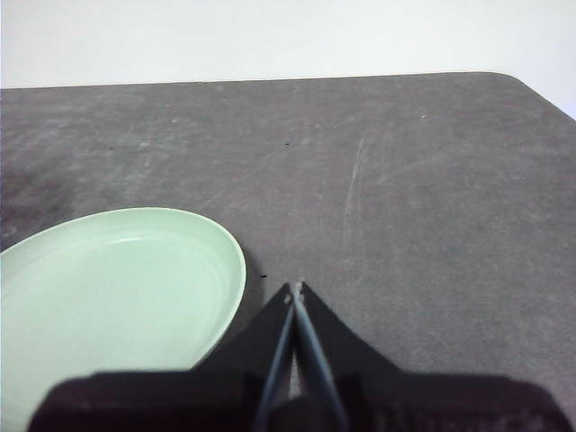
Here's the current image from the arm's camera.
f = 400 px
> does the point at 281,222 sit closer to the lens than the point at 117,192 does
Yep.
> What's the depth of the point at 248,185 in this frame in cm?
42.9 centimetres.
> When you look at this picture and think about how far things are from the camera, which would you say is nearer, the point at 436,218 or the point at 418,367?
The point at 418,367.
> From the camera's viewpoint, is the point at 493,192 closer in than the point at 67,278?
Nope.
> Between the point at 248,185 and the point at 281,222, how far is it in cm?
7.8 centimetres.
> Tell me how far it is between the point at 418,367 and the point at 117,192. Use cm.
34.2 centimetres.
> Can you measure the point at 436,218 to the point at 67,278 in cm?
30.8 centimetres.
